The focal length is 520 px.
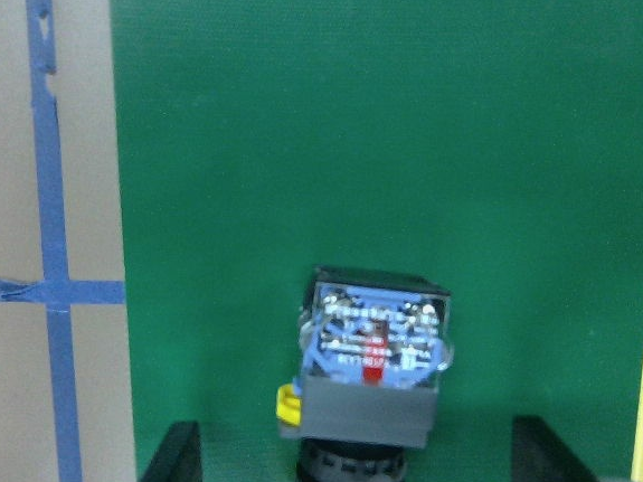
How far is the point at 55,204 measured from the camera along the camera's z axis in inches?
8.28

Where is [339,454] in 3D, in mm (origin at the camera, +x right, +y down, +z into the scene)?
(5, 55, 133)

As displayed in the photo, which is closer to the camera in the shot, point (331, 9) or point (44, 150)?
point (331, 9)

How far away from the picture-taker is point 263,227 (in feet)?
0.47

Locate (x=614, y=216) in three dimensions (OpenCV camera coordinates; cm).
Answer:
(8.3, -0.7, 14.7)

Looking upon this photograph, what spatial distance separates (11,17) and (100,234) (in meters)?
0.09

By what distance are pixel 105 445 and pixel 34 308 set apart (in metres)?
0.07

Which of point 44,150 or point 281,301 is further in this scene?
point 44,150

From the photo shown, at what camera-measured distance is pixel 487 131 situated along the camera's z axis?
143 mm

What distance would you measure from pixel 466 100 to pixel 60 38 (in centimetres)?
15.9

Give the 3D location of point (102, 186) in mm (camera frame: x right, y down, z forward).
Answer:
(-89, -22, 210)

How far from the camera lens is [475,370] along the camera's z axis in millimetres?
153

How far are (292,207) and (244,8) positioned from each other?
0.178ft

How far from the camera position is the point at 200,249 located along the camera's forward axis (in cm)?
14.5

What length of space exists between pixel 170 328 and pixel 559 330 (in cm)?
11.3

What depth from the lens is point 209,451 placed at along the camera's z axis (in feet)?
0.50

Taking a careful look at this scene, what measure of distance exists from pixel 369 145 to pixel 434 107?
0.02 m

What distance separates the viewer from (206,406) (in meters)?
0.15

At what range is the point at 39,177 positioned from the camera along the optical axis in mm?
209

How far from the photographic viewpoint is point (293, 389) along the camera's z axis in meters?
0.14
